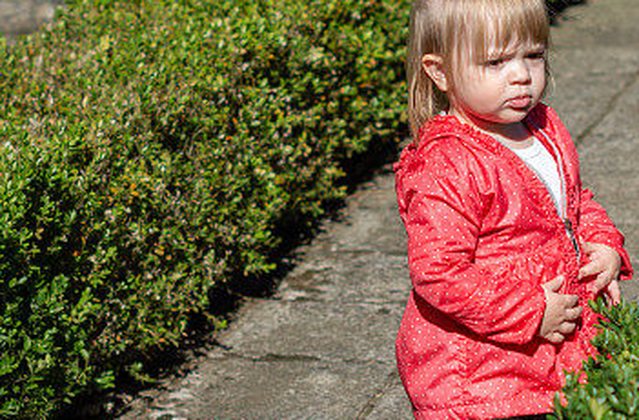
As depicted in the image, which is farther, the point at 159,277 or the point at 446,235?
the point at 159,277

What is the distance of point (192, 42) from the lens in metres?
5.22

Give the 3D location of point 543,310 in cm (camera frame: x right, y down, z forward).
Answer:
(48, 21, 316)

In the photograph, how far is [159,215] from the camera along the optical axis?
193 inches

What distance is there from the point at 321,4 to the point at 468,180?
2654 millimetres

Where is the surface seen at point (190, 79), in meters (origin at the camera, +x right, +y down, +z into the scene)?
(-0.43, -0.44, 5.06)

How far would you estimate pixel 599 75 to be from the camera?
6.98 m

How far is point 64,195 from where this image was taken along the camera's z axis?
176 inches

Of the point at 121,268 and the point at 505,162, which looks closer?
the point at 505,162

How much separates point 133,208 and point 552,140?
5.93 ft

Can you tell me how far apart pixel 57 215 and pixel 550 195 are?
1.63 meters

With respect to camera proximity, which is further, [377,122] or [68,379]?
[377,122]

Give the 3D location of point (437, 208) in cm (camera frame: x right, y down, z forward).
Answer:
(25, 0, 317)

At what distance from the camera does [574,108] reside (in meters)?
6.60

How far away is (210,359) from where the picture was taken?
5105 millimetres

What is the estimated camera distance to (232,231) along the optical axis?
5.21 m

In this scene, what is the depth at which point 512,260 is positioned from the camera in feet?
10.6

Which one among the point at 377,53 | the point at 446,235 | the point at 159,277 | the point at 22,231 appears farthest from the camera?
the point at 377,53

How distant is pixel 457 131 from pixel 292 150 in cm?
232

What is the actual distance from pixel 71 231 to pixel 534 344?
1779mm

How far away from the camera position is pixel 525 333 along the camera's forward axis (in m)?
3.14

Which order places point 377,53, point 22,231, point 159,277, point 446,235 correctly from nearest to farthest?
point 446,235 < point 22,231 < point 159,277 < point 377,53

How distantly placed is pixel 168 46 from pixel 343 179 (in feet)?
4.07
